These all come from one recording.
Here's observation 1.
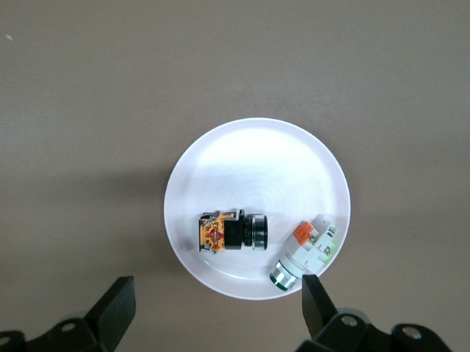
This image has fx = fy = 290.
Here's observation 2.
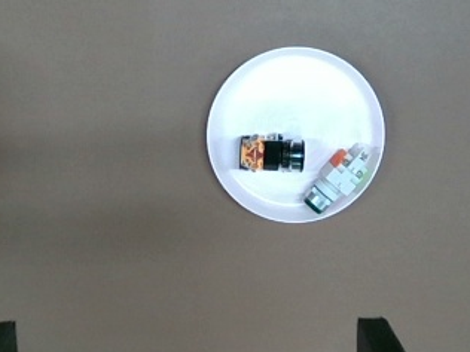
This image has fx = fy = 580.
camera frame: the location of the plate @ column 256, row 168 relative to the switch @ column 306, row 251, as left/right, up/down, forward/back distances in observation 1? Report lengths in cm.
Left 5 centimetres, up 8 centimetres, forward 3 centimetres
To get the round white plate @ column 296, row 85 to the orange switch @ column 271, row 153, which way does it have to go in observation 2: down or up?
Down
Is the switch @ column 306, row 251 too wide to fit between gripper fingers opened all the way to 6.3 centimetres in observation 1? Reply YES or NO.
NO
